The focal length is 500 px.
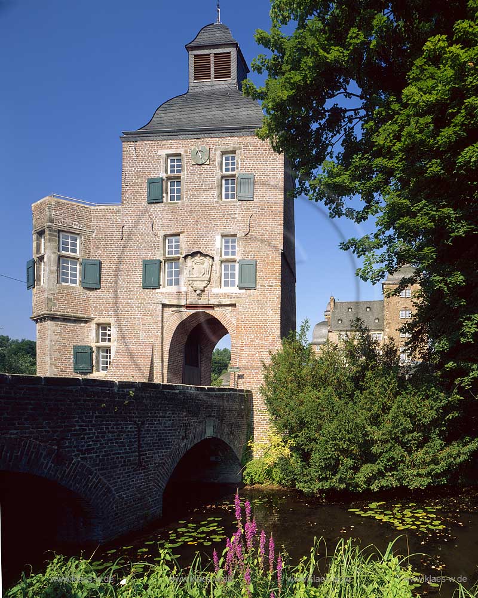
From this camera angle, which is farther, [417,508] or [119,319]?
[119,319]

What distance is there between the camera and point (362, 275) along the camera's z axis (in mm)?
11812

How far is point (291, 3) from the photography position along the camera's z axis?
12.8m

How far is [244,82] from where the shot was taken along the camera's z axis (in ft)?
47.7

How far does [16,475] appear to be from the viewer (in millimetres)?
9680

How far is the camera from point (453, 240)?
11531mm

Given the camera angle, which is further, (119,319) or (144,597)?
(119,319)

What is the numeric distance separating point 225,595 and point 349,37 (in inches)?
450

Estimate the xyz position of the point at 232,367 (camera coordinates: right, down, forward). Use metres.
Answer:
(-0.23, 2.50, 18.38)

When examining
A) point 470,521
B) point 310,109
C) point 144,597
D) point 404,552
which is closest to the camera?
point 144,597

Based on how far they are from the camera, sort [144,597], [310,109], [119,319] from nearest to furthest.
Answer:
[144,597]
[310,109]
[119,319]

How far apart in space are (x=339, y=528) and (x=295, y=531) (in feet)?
3.31

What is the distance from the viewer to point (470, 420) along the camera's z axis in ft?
49.1

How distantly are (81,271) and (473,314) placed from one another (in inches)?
551

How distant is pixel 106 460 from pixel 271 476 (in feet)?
25.9

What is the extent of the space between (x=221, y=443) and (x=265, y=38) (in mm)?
11979

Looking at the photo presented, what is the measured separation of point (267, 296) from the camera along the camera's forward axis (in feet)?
60.8

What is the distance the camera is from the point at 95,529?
9.46 meters

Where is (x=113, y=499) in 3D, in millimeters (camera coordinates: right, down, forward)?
(-2456, 3903, 9820)

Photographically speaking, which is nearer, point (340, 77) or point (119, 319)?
point (340, 77)

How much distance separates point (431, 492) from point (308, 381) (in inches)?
184

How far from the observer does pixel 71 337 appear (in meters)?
19.0

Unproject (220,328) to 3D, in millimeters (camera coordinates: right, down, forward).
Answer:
(-833, 1324, 22984)
